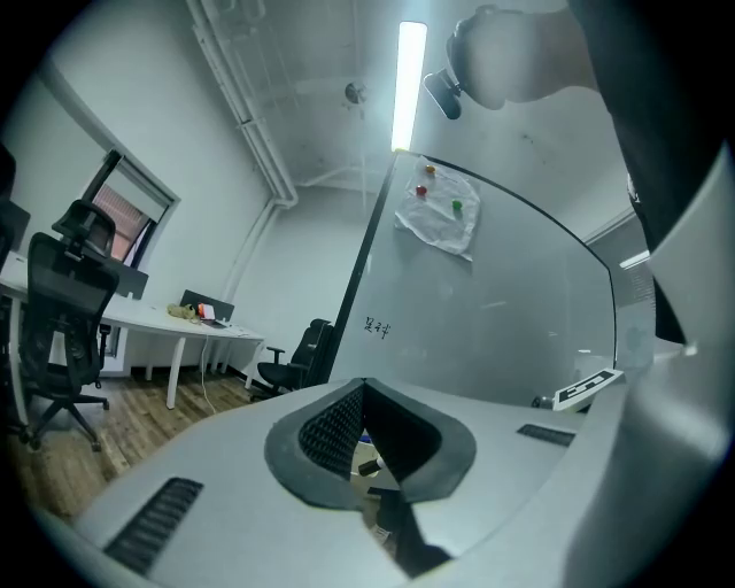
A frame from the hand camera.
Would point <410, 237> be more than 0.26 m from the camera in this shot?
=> Yes.
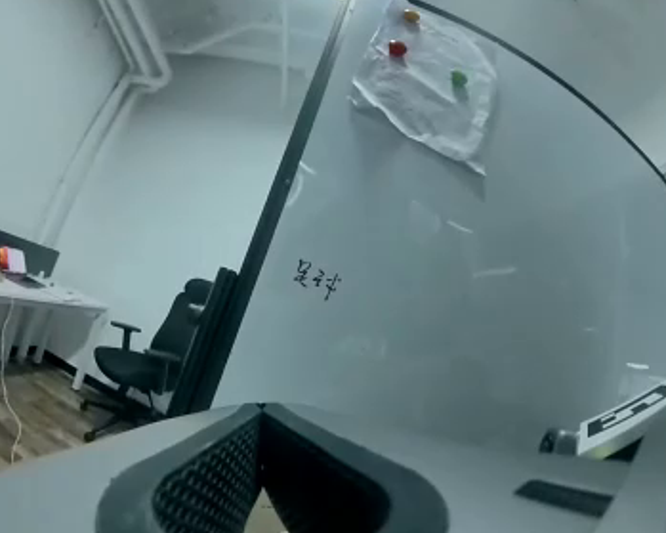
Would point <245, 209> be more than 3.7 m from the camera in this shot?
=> No.
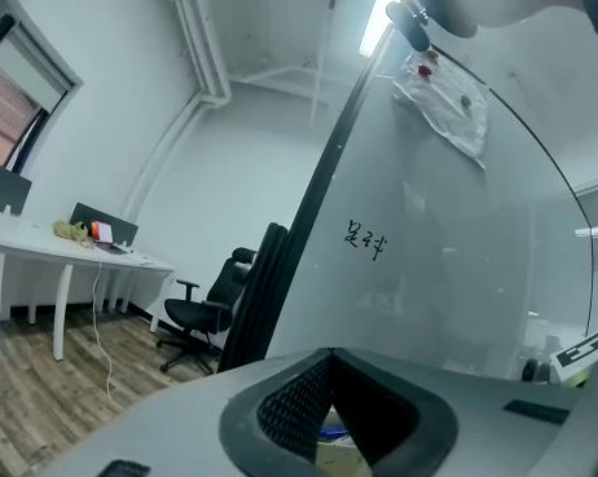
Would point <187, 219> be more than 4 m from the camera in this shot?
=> No.
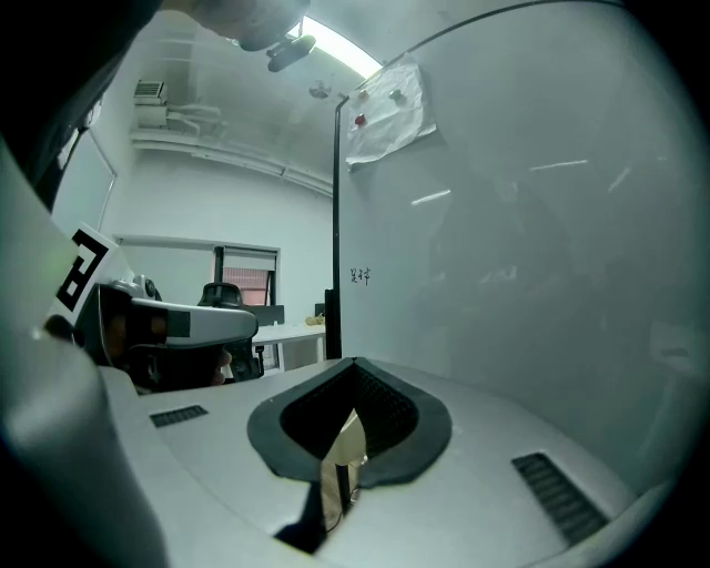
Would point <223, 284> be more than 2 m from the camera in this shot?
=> No.
